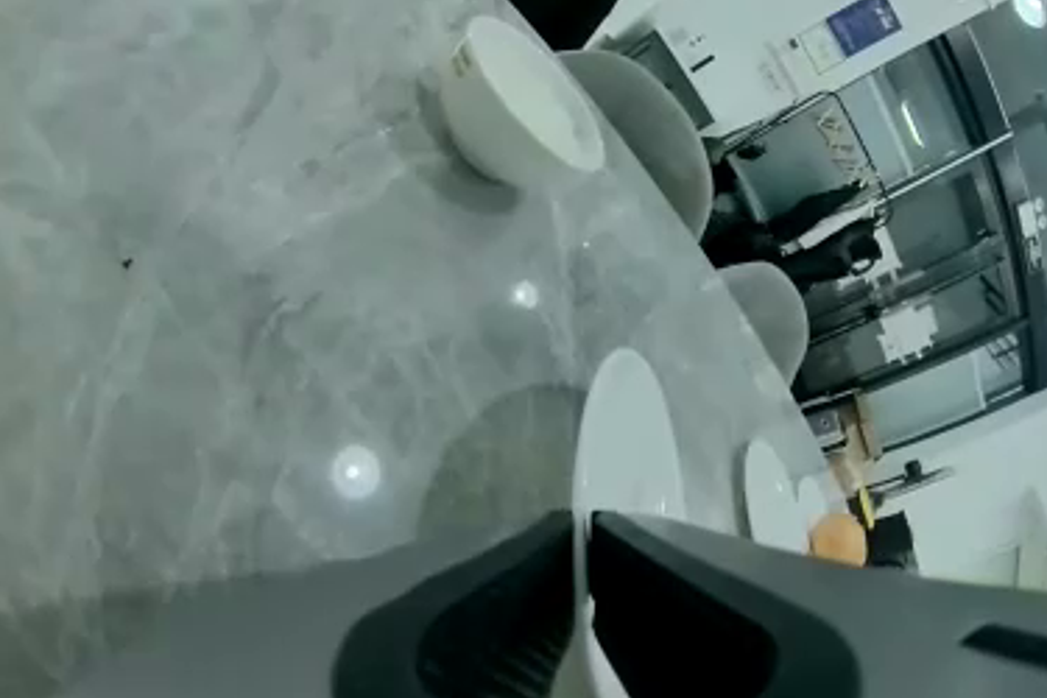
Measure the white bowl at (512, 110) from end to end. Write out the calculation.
Actual span: about 7.4 cm
Opposite edges: (462, 46), (562, 174)
Span in pixels = sqrt((562 - 462)^2 + (174 - 46)^2) = 162 px
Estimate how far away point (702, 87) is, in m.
2.581
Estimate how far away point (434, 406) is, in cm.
13.7
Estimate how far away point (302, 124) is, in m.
0.137
